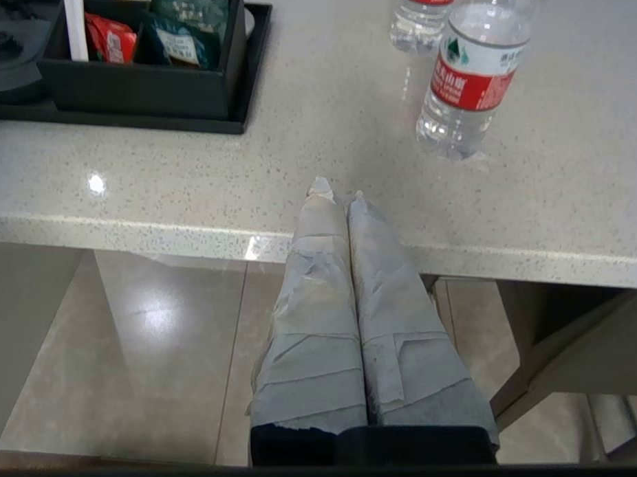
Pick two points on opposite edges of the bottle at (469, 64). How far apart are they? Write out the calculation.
Actual span ≈ 6.1 cm
Edge pixels: (438, 53), (511, 79)
Span in pixels = √((511 - 438)² + (79 - 53)²) = 77 px
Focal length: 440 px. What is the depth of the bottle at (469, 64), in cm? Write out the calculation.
Distance = focal length · actual span / span in pixels = 440 · 6.1 / 77 = 34.9 cm
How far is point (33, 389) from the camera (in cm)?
117.1
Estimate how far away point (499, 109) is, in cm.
46.1
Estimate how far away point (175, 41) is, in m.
0.396
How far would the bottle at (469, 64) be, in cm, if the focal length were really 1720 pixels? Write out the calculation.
Distance = focal length · actual span / span in pixels = 1720 · 6.1 / 77 = 136.3 cm
